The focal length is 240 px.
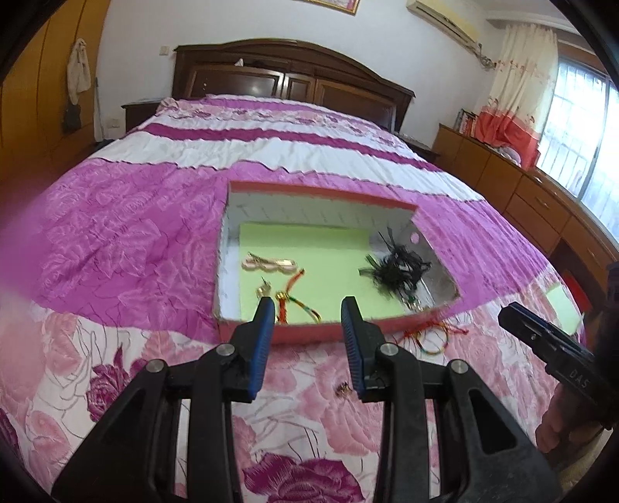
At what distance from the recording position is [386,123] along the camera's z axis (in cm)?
178.0

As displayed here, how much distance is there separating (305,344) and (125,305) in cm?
19.4

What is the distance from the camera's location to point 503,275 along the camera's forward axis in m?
0.408

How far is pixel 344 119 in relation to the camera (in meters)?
1.387

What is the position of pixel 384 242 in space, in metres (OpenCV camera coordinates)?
(0.130, -0.010, 0.378)

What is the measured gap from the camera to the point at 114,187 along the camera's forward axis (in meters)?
0.339

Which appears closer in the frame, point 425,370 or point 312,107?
point 425,370

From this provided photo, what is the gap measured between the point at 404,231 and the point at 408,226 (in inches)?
0.51

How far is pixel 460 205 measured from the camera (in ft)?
2.240

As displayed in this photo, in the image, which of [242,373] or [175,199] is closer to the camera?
[242,373]

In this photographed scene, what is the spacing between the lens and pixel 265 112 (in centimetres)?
117.9

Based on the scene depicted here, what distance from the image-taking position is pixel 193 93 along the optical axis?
1.362 m

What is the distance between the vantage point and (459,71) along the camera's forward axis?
1555 mm

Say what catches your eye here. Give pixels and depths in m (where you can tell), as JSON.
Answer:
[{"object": "multicolour cord bracelet", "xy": [430, 341]}, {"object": "bed", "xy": [135, 217], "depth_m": 0.280}, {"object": "small gold earring", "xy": [343, 389], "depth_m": 0.188}, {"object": "low dresser", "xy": [534, 201]}, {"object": "red box", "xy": [310, 336], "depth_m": 0.203}, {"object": "pink-gold hair clip", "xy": [269, 263], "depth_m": 0.281}]

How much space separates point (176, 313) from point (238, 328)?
0.149 m

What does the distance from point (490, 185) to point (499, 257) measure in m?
1.482

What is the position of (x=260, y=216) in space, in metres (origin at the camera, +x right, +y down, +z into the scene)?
(-0.058, -0.040, 0.304)

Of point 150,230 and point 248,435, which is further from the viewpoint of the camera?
point 150,230
